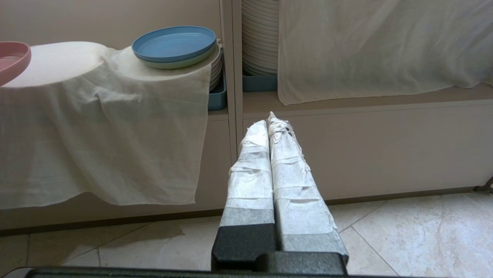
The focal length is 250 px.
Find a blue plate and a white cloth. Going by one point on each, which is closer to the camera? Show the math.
Blue plate: at (173, 43), depth ≈ 60.4 cm
White cloth: at (103, 115), depth ≈ 50.8 cm
Comparison: 50.8 < 60.4
Answer: white cloth
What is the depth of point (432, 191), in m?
0.832
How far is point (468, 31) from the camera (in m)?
0.559
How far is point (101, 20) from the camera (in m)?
0.697
